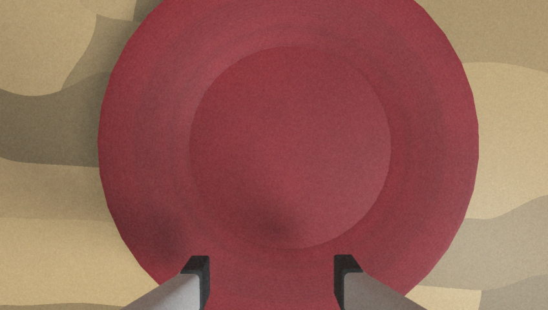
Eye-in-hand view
How far ahead of the fingertips, in the direction they point, is pixel (413,276)?
0.021 m
In which direction and by how much should the end effector translate sideways to align with the plate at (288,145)?
Right: 0.010 m
How far do the fingertips need to slide left or right to match up with pixel (46,263)?
A: left: 0.131 m B: right: 0.131 m
A: left: 0.131 m
